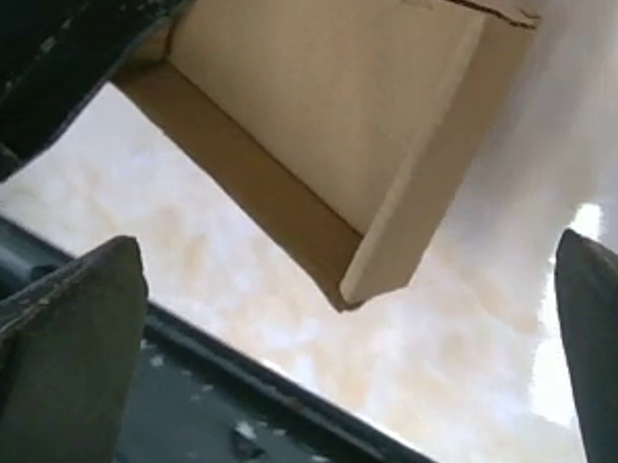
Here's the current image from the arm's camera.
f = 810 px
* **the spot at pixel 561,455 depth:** 22 centimetres
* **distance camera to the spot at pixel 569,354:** 14 centimetres
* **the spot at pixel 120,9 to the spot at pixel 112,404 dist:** 15 centimetres
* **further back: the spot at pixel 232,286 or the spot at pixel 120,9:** the spot at pixel 232,286
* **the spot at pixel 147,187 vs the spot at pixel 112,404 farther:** the spot at pixel 147,187
